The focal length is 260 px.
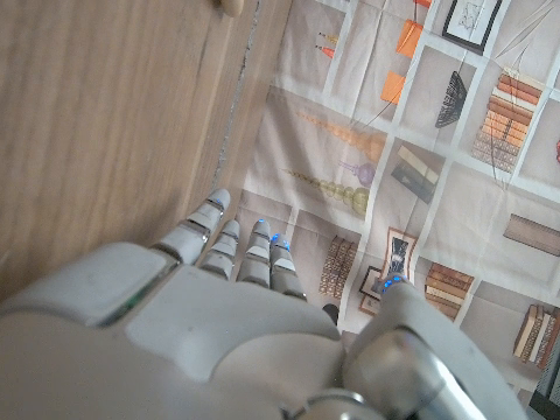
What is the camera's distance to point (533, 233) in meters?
0.57

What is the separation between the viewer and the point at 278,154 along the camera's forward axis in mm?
561

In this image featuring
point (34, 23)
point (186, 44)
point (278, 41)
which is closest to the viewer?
point (34, 23)

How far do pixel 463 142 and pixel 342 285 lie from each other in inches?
15.34

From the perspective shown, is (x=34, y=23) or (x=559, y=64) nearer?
(x=34, y=23)

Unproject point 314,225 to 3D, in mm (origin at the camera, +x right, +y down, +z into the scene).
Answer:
(77, 33, 574)

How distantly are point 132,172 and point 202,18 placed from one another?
0.330ft

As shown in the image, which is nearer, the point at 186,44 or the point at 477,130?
the point at 186,44

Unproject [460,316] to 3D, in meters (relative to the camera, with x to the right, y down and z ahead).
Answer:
(0.428, 0.235, 0.596)

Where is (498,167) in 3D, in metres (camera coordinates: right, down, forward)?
(0.482, -0.086, 0.560)

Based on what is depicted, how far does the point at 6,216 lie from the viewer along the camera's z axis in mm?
76

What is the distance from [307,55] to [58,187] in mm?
551

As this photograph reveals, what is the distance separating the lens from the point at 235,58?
0.845 ft

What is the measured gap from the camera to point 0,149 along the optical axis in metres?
0.07

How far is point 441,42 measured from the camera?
0.54 metres

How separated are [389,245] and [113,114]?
0.57 meters

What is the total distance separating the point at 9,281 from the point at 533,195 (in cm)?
81.4

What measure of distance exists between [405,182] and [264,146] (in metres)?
0.32

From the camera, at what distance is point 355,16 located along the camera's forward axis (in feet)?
1.77

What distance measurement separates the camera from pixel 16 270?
3.30 inches

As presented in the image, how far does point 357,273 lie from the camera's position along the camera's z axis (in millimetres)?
578

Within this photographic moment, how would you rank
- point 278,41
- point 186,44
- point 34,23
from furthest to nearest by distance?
point 278,41
point 186,44
point 34,23

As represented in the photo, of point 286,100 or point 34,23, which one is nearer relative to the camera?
point 34,23
